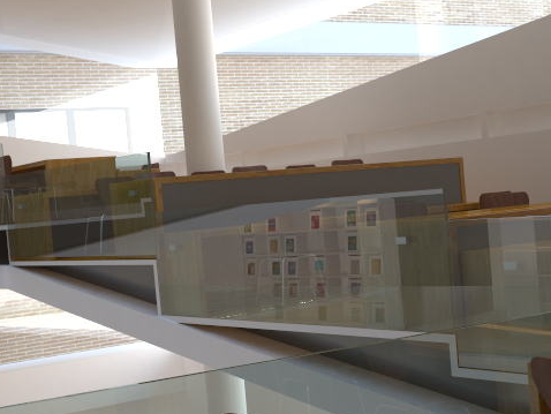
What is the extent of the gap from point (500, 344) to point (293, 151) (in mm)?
9209

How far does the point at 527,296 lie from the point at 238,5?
317 inches

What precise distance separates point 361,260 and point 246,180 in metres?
2.35

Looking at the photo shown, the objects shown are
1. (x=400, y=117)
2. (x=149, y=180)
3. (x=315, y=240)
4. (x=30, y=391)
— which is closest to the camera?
(x=315, y=240)

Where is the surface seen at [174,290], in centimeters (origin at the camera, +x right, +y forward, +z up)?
(-73, 742, -60)

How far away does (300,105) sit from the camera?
12.8 metres

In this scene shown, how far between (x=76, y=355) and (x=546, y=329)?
11.5 m

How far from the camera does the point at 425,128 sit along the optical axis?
440 inches

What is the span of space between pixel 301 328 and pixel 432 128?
206 inches

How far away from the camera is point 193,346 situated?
7214mm

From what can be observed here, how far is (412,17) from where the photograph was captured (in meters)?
11.1

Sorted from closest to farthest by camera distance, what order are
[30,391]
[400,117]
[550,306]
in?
[550,306] < [400,117] < [30,391]

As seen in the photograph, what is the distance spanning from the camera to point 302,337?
6705 mm

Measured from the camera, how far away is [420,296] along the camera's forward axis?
5553 millimetres

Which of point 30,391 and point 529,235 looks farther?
point 30,391

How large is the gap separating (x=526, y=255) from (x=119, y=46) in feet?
35.2

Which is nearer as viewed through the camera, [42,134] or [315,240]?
[315,240]

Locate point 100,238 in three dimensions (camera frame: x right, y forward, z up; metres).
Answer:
(-1.41, 8.20, -0.25)

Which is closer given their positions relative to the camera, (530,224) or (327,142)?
(530,224)

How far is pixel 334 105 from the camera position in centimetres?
1209

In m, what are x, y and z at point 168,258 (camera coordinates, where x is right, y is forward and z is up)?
(-0.78, 7.45, -0.38)

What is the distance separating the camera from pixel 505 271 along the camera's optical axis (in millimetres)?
5094

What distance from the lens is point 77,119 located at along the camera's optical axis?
15.1m
